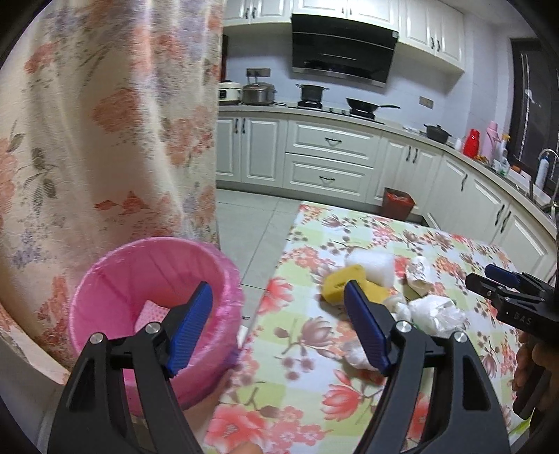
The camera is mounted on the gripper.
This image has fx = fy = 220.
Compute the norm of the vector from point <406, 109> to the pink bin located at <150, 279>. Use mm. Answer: 2344 mm
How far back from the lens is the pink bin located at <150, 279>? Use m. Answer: 0.321 m
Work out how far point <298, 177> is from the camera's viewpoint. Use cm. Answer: 174.2 cm
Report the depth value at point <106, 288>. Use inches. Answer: 9.9 in
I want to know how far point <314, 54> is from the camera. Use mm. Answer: 1433 mm
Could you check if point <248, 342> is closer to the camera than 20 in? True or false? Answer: True
